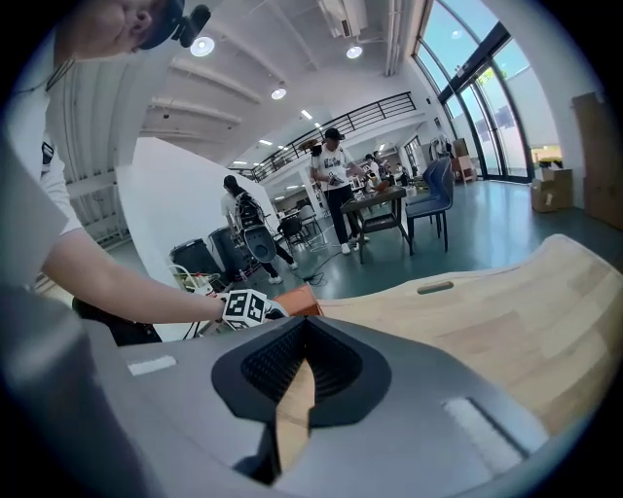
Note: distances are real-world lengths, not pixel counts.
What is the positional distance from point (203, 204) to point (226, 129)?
538.9cm

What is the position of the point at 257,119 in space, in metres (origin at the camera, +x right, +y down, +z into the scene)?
(-2.344, -5.715, 5.169)

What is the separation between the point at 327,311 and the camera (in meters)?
0.468

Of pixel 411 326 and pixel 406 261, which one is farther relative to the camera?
pixel 406 261

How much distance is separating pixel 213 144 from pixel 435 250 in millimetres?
8940

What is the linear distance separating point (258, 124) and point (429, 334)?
8.115 metres

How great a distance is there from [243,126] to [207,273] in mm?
7077

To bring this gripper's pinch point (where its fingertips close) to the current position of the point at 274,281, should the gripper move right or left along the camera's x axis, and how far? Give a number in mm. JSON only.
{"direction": "left", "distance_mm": 461}

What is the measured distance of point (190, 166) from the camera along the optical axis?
8.212 feet

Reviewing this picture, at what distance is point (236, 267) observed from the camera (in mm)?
2516

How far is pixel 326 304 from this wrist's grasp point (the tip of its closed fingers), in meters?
0.431

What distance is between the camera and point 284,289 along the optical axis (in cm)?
172.4

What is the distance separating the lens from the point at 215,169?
313.2 centimetres

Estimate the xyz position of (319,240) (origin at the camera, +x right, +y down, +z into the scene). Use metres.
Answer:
(0.208, -0.128, 3.114)

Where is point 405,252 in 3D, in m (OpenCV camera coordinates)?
(1.028, 0.061, 1.427)

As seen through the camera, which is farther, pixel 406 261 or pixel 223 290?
pixel 223 290

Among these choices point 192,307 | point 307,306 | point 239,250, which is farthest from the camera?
point 239,250

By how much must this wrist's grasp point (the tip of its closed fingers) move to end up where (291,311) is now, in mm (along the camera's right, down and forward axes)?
(-47, 138, 304)

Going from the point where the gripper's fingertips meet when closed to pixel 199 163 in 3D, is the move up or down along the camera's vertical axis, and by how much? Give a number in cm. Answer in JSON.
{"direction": "up", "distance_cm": 201.0}

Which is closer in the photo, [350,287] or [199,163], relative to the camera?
[350,287]

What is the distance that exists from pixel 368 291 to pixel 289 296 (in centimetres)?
88.7

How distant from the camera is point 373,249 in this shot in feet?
5.906

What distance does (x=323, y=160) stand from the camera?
174.6 centimetres

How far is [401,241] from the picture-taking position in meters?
1.670

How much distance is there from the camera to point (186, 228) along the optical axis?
2.211 meters

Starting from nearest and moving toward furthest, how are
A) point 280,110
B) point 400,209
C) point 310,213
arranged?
point 400,209, point 310,213, point 280,110

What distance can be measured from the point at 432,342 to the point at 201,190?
3.872m
